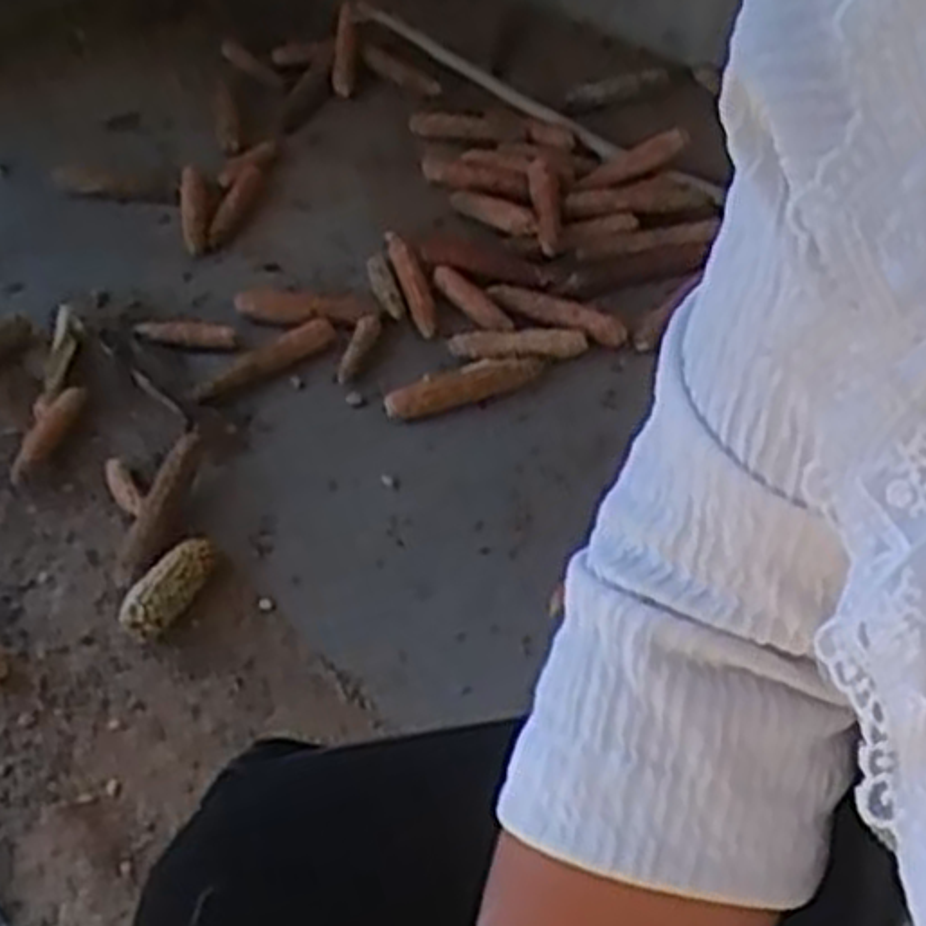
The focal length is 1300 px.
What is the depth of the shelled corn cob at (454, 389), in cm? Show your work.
Endpoints: (385, 409), (544, 362)
Actual size ≈ 15.5 cm
Apparent size = √((544 − 385)² + (409 − 362)²) = 166 px
Distance = focal length × actual size ÷ apparent size = 1300 × 15.5 ÷ 166 = 121.4 cm
